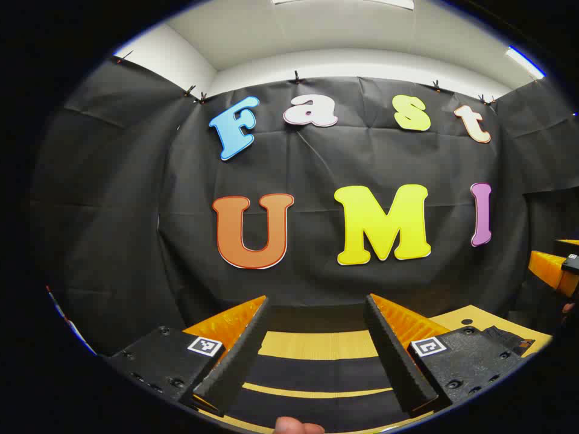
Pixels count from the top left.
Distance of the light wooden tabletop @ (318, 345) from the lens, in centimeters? 53.3cm.
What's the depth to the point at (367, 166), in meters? 0.613m.
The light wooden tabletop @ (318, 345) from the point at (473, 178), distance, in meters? 0.956m.
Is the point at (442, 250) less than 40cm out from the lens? No.
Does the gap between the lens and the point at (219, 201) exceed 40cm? Yes.
